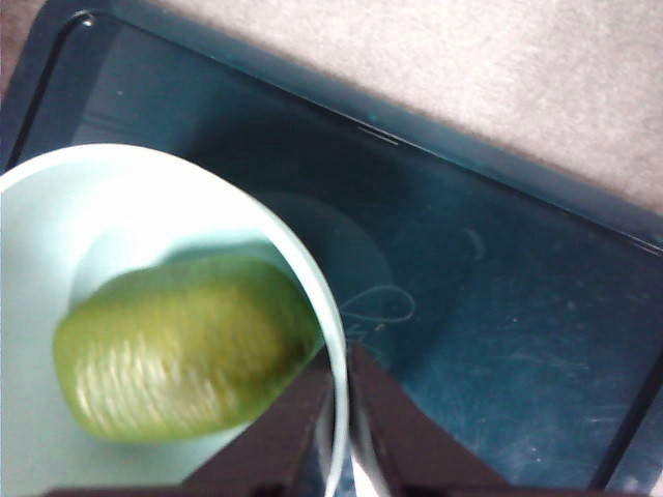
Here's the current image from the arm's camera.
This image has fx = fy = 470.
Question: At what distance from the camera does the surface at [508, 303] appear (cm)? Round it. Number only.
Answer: 16

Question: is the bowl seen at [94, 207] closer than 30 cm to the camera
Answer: Yes.

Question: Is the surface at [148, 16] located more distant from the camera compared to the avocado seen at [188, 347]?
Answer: Yes.

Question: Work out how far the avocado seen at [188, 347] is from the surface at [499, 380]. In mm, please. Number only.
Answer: 102

